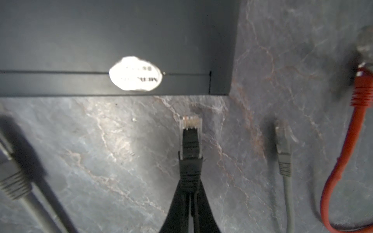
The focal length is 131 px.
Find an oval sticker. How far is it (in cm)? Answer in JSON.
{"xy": [135, 73], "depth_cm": 5.5}
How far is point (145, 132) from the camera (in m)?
0.087
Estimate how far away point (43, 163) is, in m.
0.082
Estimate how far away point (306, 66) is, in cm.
9.4
